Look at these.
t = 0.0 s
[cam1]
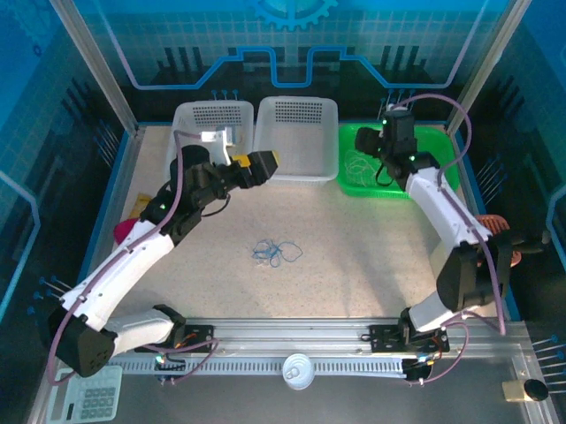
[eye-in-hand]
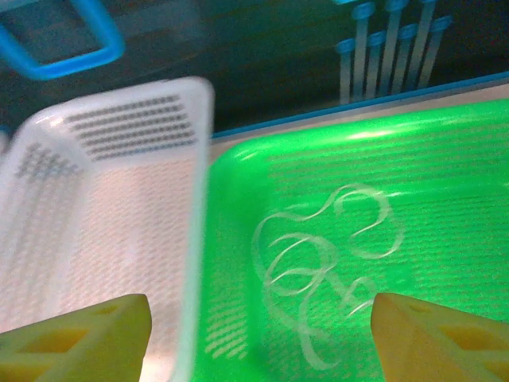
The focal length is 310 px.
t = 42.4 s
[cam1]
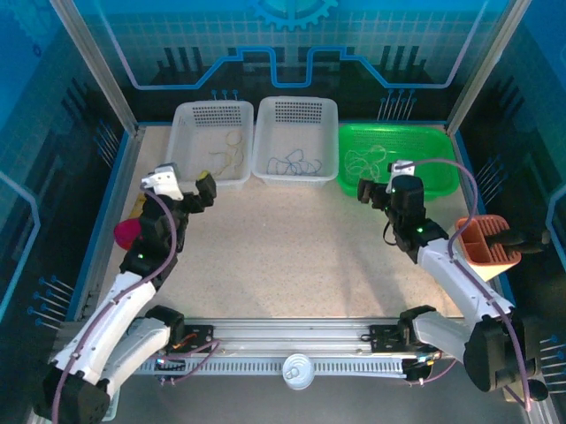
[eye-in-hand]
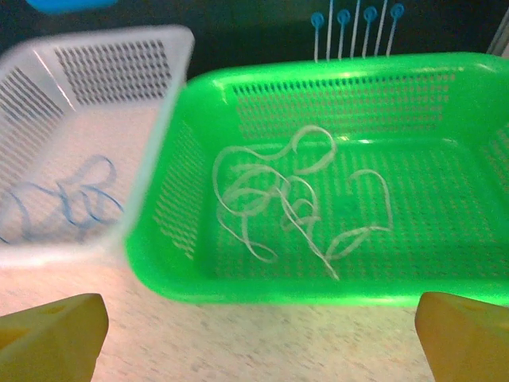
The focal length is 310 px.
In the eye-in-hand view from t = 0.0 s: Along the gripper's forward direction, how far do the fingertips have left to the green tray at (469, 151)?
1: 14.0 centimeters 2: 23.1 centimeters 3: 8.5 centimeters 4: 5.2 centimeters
2
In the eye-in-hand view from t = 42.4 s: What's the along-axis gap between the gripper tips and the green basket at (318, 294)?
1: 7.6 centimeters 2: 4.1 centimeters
1
